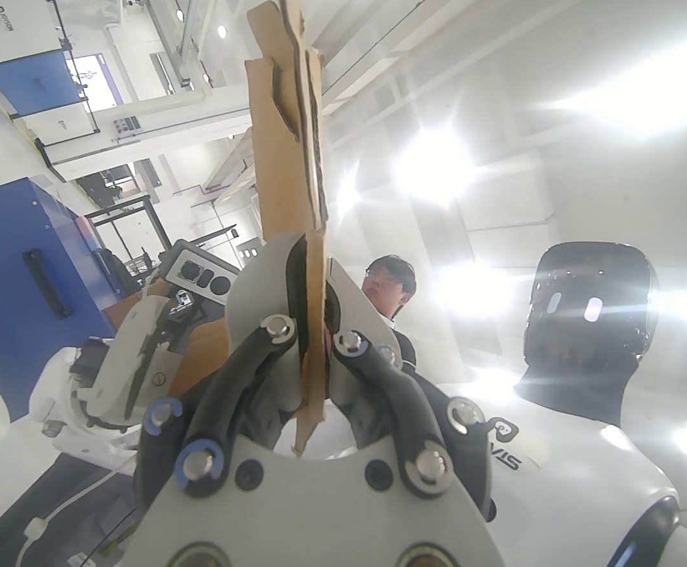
- Which of the two, the point at (474, 27) or the point at (631, 8), is further from the camera? Answer in JSON.
- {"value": "point at (474, 27)"}
- Which of the two, the point at (41, 543) or the point at (466, 310), is further from the camera? Answer in JSON.
- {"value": "point at (466, 310)"}
- Which of the two, the point at (496, 293) or the point at (547, 36), is further from the camera? Answer in JSON.
- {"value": "point at (496, 293)"}
